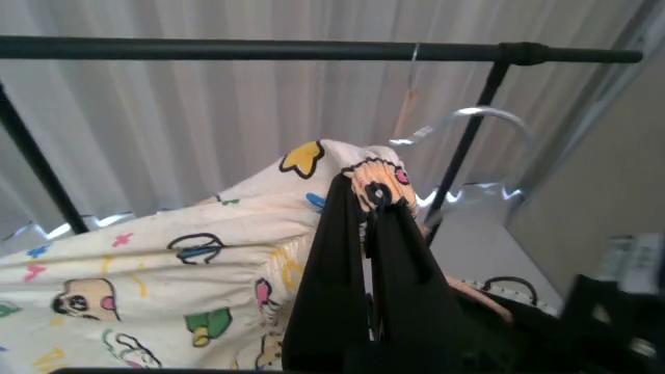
**Question:** Let me know the depth of pixel 542,233.
A) 5.2 ft B) 2.9 ft
**Answer:** A

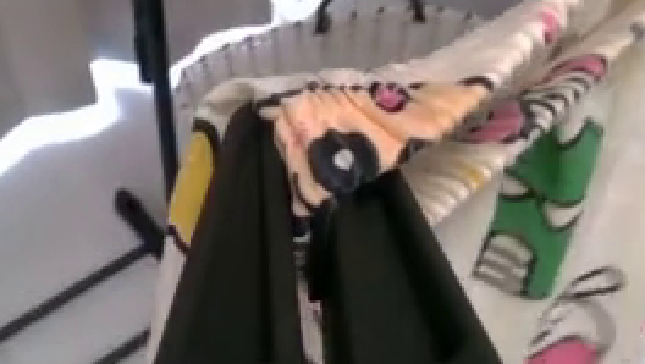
**Question:** Let me know the depth of pixel 37,345.
A) 4.0 ft B) 6.1 ft
**Answer:** A

